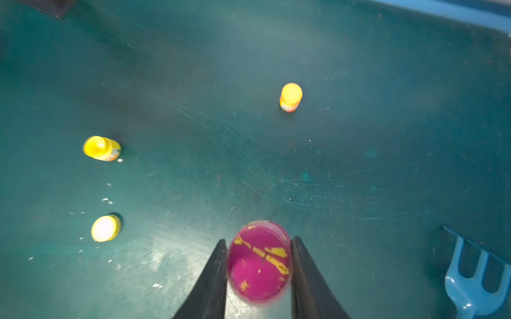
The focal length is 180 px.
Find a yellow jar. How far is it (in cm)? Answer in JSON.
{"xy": [102, 148], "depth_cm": 27.7}
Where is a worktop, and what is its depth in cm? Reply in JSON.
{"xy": [359, 110], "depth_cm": 32.6}
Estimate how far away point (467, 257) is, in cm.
26.1
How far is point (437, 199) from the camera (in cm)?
28.7
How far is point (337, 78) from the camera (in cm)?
34.3
